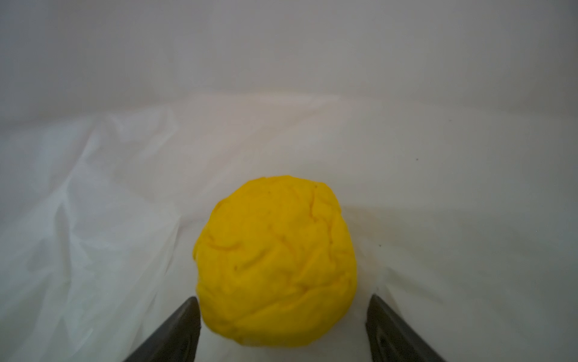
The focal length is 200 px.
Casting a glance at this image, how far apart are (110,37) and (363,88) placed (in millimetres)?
343

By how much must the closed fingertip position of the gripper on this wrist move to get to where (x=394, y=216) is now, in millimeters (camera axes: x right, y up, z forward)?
(67, 37, 26)

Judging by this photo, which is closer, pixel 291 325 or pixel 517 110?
pixel 291 325

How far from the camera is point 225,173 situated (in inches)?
7.92

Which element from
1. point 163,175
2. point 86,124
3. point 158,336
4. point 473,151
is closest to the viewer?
point 158,336

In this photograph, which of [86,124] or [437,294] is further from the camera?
[86,124]

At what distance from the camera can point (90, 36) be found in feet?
0.89

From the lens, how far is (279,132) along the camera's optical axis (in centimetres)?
20.6

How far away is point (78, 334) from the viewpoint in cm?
16.3

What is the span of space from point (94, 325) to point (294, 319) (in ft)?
0.62

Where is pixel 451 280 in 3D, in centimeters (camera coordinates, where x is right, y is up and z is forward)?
(7.9, -3.9, 9.4)

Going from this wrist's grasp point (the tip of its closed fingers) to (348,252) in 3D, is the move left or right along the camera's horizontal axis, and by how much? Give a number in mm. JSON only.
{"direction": "right", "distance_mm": 29}

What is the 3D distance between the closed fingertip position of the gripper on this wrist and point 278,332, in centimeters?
2.1

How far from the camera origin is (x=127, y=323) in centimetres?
15.1

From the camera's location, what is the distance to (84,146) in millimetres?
304

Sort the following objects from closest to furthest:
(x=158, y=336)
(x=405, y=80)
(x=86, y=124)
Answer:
(x=158, y=336) → (x=405, y=80) → (x=86, y=124)

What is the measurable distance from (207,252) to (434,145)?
0.501 feet

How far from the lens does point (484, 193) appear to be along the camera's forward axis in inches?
4.29

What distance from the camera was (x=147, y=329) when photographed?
142 mm

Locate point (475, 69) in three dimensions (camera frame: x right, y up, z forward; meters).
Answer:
(0.151, 0.090, 0.159)

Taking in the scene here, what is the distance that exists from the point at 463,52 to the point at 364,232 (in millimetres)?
179

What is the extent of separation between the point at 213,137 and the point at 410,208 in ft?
0.72

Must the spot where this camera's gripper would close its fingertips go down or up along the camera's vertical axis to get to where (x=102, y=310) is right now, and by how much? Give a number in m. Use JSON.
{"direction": "down", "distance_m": 0.041}

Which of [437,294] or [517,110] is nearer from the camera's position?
[437,294]

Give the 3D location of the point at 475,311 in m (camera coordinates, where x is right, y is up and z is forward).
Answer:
(0.082, -0.048, 0.086)

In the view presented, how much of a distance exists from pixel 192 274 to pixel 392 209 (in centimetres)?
14.6

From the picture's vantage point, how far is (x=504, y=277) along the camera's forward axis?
0.09m
